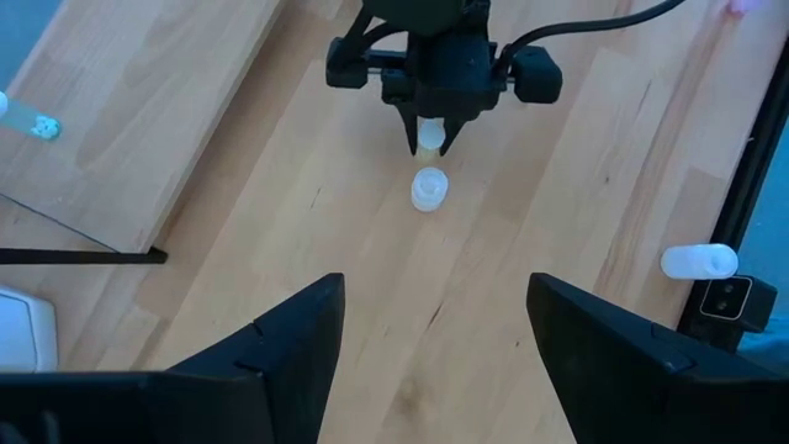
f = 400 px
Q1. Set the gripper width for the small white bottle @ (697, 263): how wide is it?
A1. About 3.2 cm.

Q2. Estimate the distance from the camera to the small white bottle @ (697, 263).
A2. About 36.9 cm.

